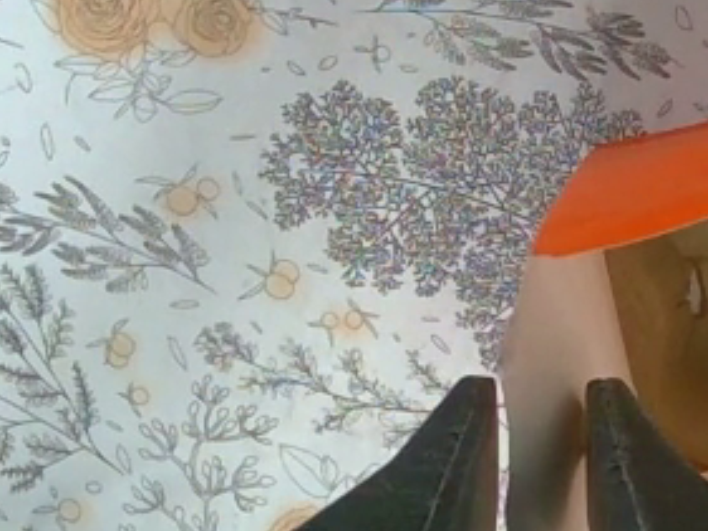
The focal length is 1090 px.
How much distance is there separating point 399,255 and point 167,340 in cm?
9.5

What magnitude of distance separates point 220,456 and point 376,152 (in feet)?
0.43

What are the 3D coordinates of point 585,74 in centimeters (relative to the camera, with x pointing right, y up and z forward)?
(8.2, 6.8, 37.3)

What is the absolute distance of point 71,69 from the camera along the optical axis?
424 mm

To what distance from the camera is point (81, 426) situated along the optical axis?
0.44m

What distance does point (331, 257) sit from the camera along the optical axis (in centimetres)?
40.6

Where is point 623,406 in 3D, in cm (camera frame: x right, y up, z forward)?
(3.2, -1.7, 12.4)

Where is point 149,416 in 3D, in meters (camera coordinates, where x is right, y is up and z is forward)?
(-0.074, -0.057, 0.433)

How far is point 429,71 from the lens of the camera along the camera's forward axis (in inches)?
15.28

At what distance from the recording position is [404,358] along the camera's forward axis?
40.3 cm

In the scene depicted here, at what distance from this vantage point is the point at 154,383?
1.413ft

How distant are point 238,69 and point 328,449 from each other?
144mm

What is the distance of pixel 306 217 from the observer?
0.41 meters

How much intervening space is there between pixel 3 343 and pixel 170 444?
7.5cm

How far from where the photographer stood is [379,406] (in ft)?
1.34

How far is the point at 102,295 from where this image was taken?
432mm
